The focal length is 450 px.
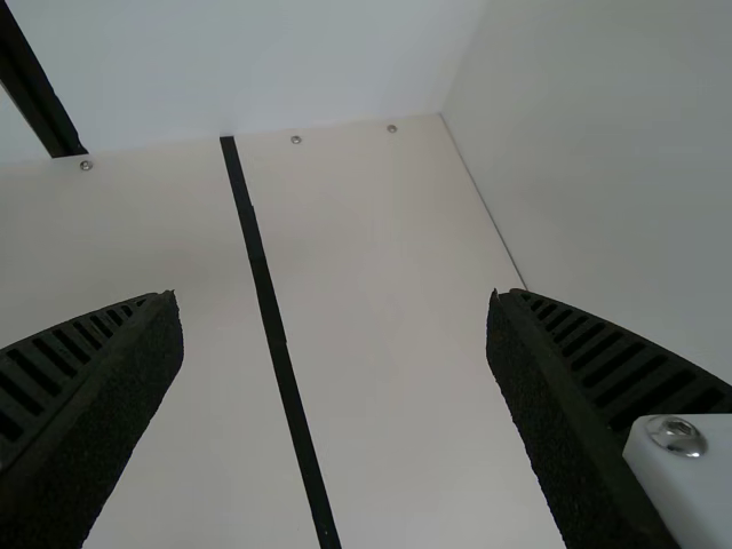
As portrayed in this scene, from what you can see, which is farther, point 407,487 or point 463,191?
point 463,191

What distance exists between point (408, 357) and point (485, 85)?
35.2 cm

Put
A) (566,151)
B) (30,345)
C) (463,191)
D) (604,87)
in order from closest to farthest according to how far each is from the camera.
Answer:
(30,345) → (604,87) → (566,151) → (463,191)

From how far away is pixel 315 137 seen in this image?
2.013 ft

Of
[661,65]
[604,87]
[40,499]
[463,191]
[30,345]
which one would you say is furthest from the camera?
[463,191]

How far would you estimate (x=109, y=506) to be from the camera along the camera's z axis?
385mm

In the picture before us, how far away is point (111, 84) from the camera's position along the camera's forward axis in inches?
18.64

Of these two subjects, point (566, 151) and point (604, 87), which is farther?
point (566, 151)

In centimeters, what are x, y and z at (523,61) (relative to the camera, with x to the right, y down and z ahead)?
(17.3, -23.4, 49.2)

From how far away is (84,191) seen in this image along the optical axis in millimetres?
517

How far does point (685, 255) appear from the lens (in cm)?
36.5

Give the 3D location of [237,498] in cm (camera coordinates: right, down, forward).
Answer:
(-11.7, 20.4, 40.5)

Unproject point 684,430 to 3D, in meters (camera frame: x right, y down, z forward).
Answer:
(0.044, 0.022, 0.061)

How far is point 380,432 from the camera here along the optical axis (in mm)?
453

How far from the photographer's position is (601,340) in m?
0.09

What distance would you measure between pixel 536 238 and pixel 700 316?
199 millimetres

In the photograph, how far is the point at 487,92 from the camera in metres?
0.56

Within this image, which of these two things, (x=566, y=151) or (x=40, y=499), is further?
(x=566, y=151)

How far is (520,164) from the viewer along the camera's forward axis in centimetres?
53.3

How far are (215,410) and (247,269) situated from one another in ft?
0.51

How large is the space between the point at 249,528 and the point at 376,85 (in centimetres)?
52.9

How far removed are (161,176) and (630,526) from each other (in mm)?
584

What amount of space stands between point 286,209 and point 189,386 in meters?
0.23
